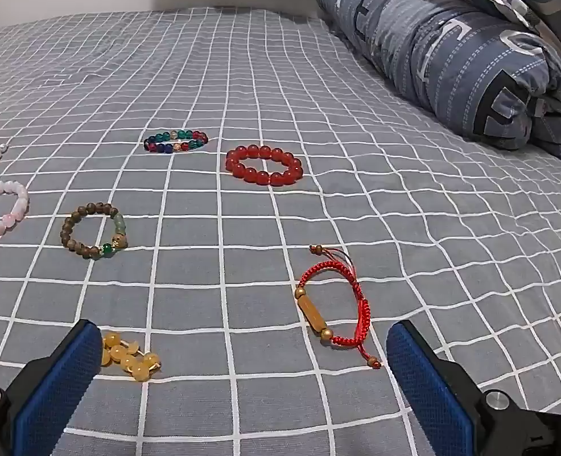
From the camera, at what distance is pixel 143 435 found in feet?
0.481

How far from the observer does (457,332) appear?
225 mm

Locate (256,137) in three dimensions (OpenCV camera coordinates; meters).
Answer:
(-0.028, -0.112, 0.422)

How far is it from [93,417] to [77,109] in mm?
478

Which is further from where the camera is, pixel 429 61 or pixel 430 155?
pixel 429 61

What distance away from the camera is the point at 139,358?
0.589 feet

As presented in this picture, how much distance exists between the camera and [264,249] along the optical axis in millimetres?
273

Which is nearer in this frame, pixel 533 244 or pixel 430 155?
pixel 533 244

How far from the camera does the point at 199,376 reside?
182 mm

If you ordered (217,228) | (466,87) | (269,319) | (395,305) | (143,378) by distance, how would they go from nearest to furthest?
(143,378) → (269,319) → (395,305) → (217,228) → (466,87)

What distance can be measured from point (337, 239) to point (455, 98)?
0.412 m

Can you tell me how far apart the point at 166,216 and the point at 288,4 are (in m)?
1.132

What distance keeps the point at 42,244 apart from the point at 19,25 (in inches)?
49.44

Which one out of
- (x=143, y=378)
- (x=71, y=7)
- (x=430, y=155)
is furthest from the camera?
(x=71, y=7)

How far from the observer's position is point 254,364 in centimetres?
19.4

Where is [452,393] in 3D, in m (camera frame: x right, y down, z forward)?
(0.044, 0.041, 0.074)

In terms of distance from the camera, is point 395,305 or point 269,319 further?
point 395,305

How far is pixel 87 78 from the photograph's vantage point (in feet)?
1.946

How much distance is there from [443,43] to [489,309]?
489mm

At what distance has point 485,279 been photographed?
27.0 cm

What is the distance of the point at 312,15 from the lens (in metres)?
1.115

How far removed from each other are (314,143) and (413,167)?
4.92 inches

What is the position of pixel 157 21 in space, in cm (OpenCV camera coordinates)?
(-38.1, -66.5, 93.5)
